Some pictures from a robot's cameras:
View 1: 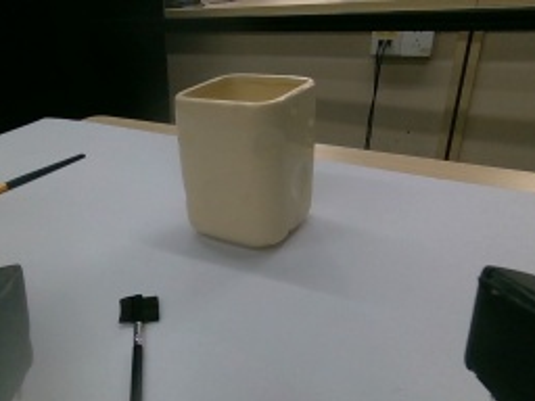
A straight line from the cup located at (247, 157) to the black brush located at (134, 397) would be 16.5 centimeters long.
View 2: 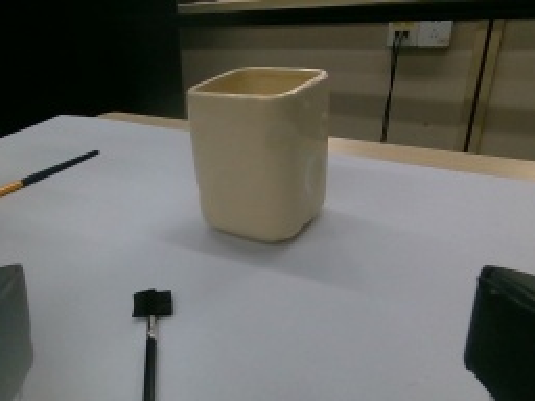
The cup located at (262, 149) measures 9.8 centimeters across.
